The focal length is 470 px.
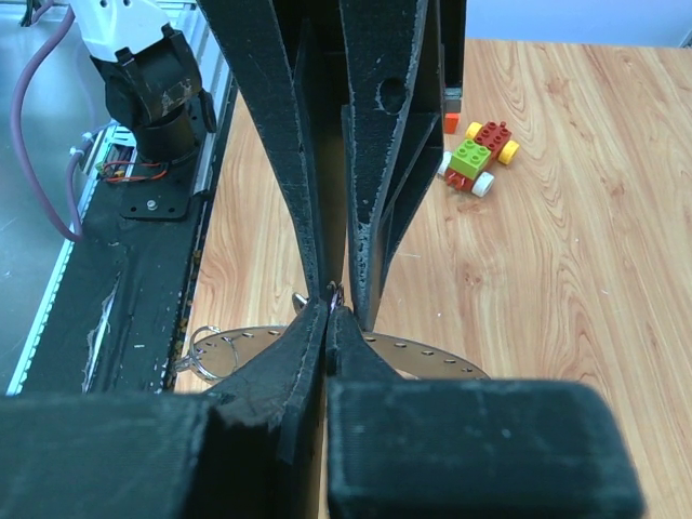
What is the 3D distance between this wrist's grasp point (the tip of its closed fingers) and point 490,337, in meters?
0.325

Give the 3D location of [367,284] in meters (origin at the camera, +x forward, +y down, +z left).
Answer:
(0.147, 0.008, -0.007)

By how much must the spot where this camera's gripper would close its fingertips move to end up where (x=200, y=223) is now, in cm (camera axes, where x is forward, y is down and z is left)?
(34.8, -5.6, 15.0)

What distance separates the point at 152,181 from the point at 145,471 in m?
0.529

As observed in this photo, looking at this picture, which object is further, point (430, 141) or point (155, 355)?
point (155, 355)

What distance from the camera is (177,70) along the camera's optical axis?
1.414 ft

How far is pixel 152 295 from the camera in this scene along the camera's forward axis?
44.5 centimetres

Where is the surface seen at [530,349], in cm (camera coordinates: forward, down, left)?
(43.2, 8.4, -17.2)

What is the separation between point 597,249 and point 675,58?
1.334 ft

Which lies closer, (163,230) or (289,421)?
(289,421)

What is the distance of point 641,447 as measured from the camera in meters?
0.389

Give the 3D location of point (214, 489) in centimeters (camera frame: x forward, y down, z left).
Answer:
(4.2, 2.1, 1.2)

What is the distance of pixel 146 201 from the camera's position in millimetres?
496

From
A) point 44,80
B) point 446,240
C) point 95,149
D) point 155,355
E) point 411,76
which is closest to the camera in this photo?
point 411,76

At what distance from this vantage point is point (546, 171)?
55.1 cm

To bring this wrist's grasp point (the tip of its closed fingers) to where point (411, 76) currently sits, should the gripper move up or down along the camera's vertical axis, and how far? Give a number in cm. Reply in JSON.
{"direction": "up", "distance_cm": 6.3}

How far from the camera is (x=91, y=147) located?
539 mm

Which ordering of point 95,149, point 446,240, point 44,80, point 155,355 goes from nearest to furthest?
point 155,355 < point 446,240 < point 95,149 < point 44,80

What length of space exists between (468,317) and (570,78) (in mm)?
419

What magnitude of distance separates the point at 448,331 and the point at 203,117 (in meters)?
0.361

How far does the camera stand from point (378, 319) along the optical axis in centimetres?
44.2

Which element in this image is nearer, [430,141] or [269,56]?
[269,56]

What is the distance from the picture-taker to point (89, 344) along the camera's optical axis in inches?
16.30

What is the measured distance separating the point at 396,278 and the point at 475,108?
284 millimetres

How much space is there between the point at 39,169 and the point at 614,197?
658mm

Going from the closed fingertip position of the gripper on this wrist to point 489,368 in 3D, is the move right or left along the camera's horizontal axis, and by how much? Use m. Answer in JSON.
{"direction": "right", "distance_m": 0.136}

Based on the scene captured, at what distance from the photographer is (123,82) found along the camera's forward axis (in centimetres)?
41.0
